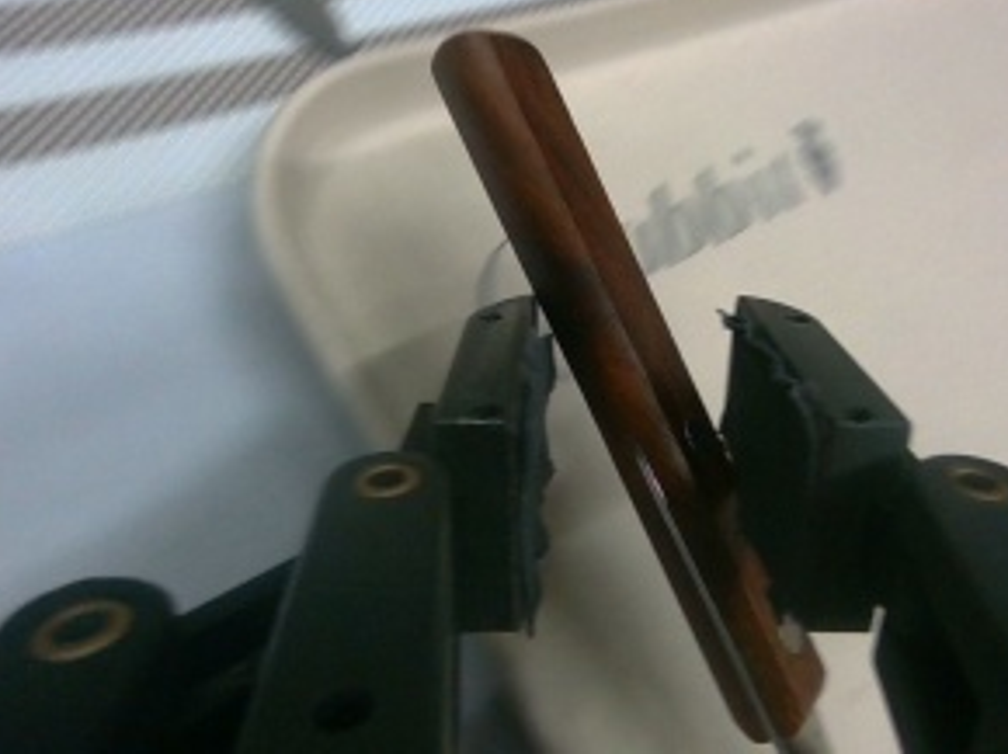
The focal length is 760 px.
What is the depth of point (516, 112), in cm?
8.7
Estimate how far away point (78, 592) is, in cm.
6.0
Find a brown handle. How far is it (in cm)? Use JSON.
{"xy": [596, 307], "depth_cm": 8.8}
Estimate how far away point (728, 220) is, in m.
0.160
